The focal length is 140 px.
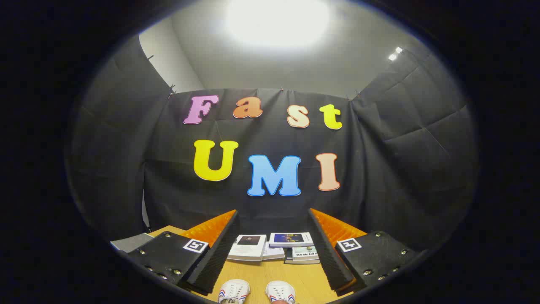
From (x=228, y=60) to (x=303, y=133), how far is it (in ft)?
6.906

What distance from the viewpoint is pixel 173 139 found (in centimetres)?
88.2

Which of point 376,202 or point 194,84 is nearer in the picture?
point 376,202

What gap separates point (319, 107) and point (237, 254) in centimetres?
132.7

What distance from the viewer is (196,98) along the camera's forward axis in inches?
39.75

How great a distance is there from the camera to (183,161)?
0.853m

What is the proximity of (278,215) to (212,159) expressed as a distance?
0.613 m

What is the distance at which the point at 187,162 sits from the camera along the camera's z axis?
2.811 feet

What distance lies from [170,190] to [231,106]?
2.966 ft

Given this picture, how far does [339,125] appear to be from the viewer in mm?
1060

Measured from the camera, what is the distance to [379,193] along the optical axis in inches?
26.90

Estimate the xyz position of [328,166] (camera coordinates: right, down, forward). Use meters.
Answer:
(0.394, 0.072, 0.938)

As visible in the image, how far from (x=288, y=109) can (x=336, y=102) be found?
1.688 ft

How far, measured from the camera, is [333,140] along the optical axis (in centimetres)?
100.6

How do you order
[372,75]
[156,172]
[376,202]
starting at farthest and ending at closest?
1. [372,75]
2. [156,172]
3. [376,202]

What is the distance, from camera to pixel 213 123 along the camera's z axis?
97.6cm

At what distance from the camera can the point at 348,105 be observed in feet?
3.708

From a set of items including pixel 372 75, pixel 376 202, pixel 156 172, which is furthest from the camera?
pixel 372 75

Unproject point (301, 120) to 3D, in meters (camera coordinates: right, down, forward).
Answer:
(0.216, -0.339, 1.050)

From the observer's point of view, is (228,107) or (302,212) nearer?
(302,212)

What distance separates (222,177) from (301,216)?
600 millimetres

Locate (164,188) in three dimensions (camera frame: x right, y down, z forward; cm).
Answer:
(-81.6, 26.4, 77.4)

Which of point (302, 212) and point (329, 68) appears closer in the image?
point (302, 212)
